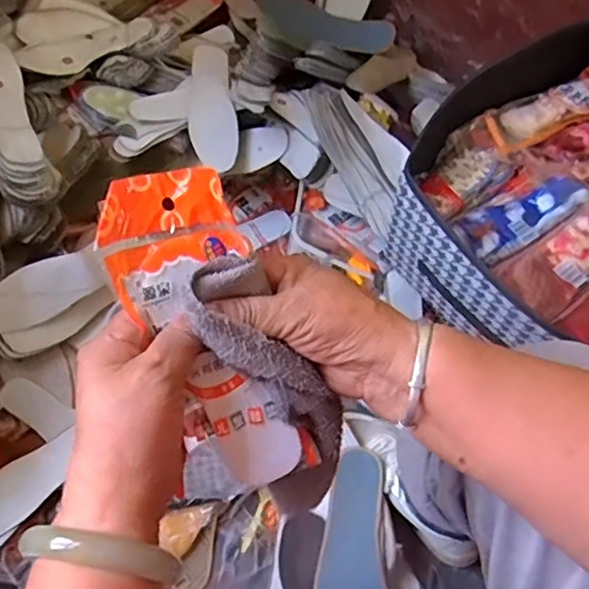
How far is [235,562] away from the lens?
0.759m

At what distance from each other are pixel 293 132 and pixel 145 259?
63.3cm

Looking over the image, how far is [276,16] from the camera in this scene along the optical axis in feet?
3.574

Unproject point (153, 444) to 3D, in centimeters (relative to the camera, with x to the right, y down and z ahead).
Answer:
(-6.7, 7.1, 28.8)

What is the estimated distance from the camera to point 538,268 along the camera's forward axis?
0.671 meters

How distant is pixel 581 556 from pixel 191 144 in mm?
748

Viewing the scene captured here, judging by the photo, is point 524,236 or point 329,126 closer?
point 524,236

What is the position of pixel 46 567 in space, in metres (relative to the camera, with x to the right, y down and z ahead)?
(-0.109, 0.120, 0.268)

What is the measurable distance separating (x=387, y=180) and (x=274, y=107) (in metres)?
0.208

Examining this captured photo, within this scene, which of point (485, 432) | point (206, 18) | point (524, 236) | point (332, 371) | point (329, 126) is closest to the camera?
point (485, 432)

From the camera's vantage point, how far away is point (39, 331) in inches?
30.97

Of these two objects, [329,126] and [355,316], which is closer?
[355,316]

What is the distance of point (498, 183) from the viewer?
0.764 m

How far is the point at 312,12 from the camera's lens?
1.091 metres

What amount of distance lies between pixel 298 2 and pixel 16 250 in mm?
655

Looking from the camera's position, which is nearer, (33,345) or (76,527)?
(76,527)

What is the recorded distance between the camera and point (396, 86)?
1108 mm

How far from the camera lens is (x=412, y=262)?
0.758 metres

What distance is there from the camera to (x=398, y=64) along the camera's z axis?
3.533 feet

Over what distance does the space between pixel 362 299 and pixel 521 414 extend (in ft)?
0.331

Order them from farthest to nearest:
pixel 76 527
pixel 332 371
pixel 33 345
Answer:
pixel 33 345, pixel 332 371, pixel 76 527

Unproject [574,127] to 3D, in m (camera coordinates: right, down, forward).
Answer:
(0.360, -0.215, 0.786)

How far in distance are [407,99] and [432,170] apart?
38.7 centimetres
